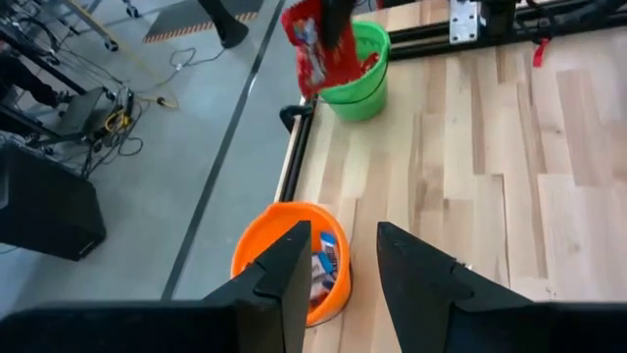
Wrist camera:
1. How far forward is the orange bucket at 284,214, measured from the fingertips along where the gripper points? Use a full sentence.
The approach-axis offset between the TCP and the orange bucket at 284,214 is 327 millimeters.
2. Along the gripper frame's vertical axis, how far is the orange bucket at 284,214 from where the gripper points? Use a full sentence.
The up/down move of the end effector in its own frame that lines it up with the orange bucket at 284,214 is 152 millimeters down.
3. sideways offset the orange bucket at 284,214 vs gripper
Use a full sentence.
In the left-right direction, the orange bucket at 284,214 is displaced from the claw by 58 millimeters left.
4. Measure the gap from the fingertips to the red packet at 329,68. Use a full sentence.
From the end effector fingertips to the red packet at 329,68 it is 202 millimeters.
